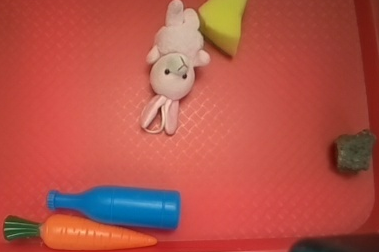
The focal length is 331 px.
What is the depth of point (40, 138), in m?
0.29
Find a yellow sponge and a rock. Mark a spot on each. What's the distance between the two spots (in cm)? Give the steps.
Yellow sponge: at (225, 14), depth ≈ 28.0 cm
Rock: at (354, 151), depth ≈ 27.4 cm
Offset in the image plane ≈ 16.1 cm
Depth offset = 28.0 - 27.4 = 0.6 cm
Distance = √(offset in the image plane² + depth offset²) = √(16.1² + 0.6²) = 16.1 cm
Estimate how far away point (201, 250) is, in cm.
27.7
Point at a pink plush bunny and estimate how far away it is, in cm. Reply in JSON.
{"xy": [174, 65], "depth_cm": 27.4}
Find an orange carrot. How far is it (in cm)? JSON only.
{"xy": [86, 232], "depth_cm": 27.1}
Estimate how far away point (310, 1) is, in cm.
31.2
